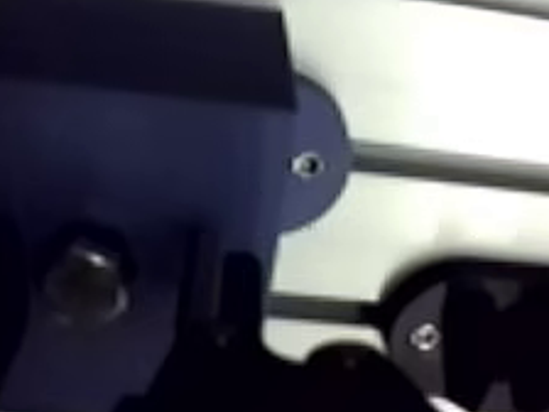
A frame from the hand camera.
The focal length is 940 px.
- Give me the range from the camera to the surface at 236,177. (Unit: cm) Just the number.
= 17.8
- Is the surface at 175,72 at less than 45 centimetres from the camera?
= Yes
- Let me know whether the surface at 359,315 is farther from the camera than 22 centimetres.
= Yes
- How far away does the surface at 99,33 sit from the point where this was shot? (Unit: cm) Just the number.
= 19.9
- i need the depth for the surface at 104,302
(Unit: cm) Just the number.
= 18.0
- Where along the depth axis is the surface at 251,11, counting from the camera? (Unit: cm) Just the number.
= 23.0
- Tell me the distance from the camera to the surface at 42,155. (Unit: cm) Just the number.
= 17.5
